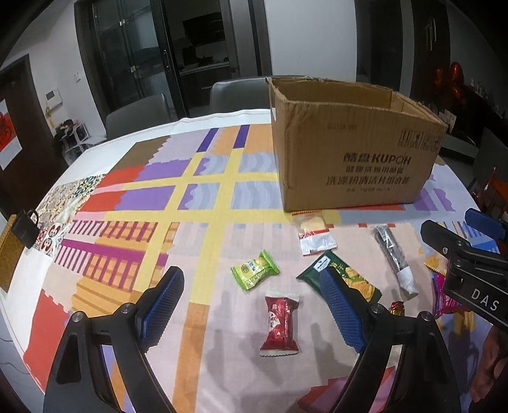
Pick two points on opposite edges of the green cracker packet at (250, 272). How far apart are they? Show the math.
True size ≈ 4.6 cm
Edge pixels: (236, 280), (272, 260)
Apparent size = √((272 − 236)² + (280 − 260)²) = 41 px
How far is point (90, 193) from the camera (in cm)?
39.0
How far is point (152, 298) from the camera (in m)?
0.077
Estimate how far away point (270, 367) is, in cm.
14.2
